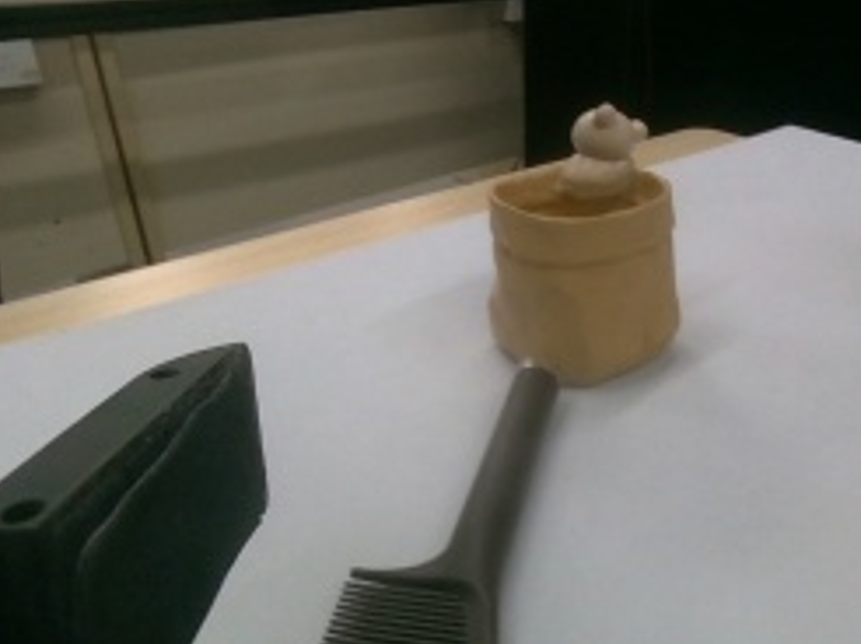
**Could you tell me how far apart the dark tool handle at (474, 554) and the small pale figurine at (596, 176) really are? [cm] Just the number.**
17.4

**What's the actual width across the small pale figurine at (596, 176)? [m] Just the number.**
0.026

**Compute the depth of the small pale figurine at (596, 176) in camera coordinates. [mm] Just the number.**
328

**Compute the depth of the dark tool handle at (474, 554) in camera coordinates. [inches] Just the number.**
8.9

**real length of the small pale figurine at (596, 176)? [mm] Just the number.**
40

